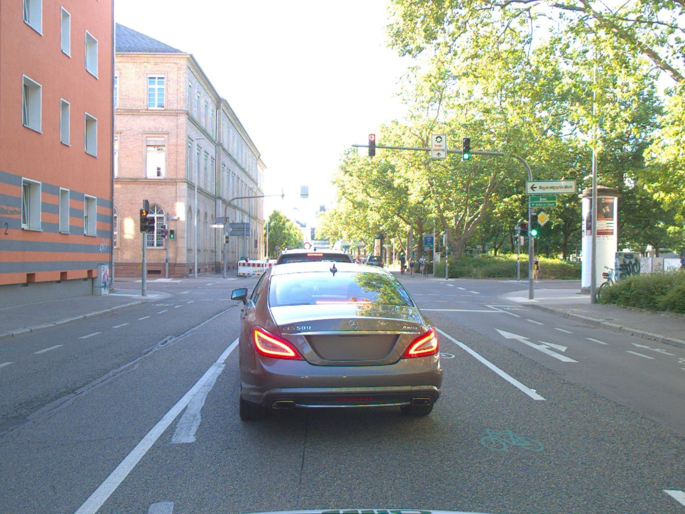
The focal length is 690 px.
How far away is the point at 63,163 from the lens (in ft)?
72.2

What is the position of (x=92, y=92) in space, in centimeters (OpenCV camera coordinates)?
(-898, -564, 2478)

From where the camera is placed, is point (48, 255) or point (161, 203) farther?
point (161, 203)

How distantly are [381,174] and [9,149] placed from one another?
1953 inches

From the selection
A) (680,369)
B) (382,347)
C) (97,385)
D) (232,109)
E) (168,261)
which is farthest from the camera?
(232,109)

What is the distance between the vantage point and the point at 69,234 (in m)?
22.6

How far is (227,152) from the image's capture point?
60.3 metres

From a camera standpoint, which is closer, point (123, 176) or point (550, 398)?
point (550, 398)

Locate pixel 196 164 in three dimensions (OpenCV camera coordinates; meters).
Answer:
(-9.40, -5.65, 44.39)

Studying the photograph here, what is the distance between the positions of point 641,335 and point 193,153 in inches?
1441

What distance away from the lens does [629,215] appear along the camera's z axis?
49.1 m

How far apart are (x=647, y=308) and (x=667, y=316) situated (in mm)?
1907

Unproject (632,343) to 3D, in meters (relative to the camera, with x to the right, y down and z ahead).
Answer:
(5.57, 1.59, 13.30)

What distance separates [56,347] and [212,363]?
11.8ft

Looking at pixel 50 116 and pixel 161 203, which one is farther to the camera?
pixel 161 203

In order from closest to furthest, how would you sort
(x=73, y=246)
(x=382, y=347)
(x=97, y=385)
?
(x=382, y=347) → (x=97, y=385) → (x=73, y=246)

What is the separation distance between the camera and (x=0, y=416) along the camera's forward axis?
22.6ft

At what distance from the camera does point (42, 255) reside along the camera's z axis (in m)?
20.4

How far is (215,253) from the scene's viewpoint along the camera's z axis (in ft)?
183

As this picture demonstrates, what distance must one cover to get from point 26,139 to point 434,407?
16.7 m

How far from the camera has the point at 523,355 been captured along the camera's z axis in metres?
11.1

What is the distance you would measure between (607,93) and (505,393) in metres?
16.7

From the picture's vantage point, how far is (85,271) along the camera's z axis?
24108 mm
